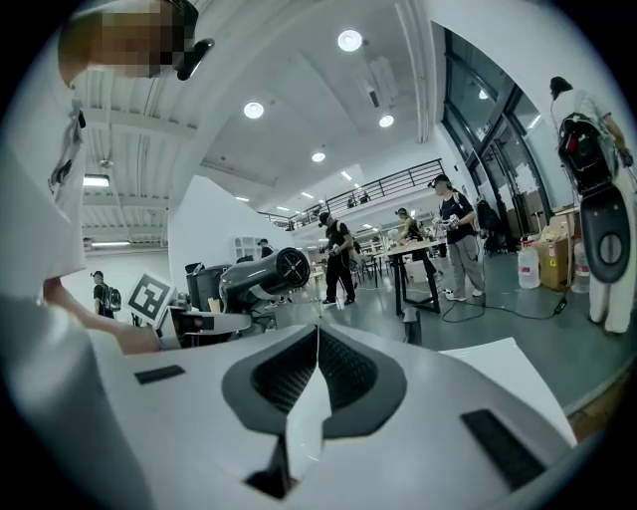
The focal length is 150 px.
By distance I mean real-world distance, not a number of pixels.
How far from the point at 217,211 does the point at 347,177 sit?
6.35 metres

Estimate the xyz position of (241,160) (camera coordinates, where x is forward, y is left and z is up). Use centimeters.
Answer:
(546.8, 339.5, 384.6)

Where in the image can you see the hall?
[458, 235]

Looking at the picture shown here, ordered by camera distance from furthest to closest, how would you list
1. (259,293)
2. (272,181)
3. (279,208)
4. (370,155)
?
1. (279,208)
2. (272,181)
3. (370,155)
4. (259,293)

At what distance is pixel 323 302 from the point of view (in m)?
2.88

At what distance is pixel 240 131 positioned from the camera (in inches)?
162.63

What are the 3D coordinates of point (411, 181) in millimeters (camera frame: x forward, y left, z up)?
(5201, -3763, 2760)

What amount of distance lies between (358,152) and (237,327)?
7790 mm

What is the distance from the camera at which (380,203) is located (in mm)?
5701

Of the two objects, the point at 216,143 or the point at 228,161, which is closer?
the point at 216,143

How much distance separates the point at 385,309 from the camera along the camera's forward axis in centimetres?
185.5

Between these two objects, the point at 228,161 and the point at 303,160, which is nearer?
the point at 228,161

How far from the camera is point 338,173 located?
7044mm

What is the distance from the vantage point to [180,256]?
212.1cm

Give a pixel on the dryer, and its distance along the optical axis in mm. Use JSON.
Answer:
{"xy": [262, 278], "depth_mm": 170}

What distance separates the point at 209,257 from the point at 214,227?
799 millimetres

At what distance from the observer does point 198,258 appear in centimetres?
252.9

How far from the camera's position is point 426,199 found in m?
5.07

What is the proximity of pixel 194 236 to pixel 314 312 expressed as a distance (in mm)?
2844
